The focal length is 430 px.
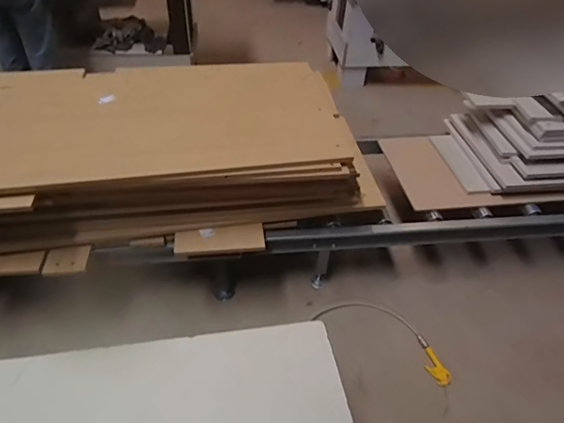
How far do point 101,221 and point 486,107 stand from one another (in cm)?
158.5

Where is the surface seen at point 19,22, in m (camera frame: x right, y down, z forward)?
(-1.321, -0.955, 2.104)

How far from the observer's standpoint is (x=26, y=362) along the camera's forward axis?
2.091ft

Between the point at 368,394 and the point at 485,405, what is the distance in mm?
392

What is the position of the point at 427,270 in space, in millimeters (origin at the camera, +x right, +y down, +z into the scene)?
(635, 259, 1911)

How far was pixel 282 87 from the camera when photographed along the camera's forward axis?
1628 mm

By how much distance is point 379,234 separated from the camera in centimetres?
160.3

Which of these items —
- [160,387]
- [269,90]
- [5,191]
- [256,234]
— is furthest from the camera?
[269,90]

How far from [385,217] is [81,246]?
1.05 meters

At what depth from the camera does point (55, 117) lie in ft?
4.76

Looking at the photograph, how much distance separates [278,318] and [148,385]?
99.2 cm

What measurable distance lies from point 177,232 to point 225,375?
0.83m

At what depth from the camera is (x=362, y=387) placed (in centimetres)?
145.3

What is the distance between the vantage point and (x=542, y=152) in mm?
1672

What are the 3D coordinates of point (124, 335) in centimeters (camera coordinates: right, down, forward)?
(-51.3, 40.3, 136.4)

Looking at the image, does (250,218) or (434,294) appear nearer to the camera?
(250,218)

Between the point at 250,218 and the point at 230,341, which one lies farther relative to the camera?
the point at 250,218

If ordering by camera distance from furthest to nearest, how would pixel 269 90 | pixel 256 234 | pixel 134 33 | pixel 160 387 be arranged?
pixel 134 33
pixel 269 90
pixel 256 234
pixel 160 387

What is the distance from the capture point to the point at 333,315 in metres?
1.58

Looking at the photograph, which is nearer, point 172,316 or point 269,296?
point 172,316

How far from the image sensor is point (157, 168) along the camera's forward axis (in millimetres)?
1417

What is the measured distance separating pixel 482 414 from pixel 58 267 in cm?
145.8

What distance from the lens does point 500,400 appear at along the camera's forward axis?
1.47 metres
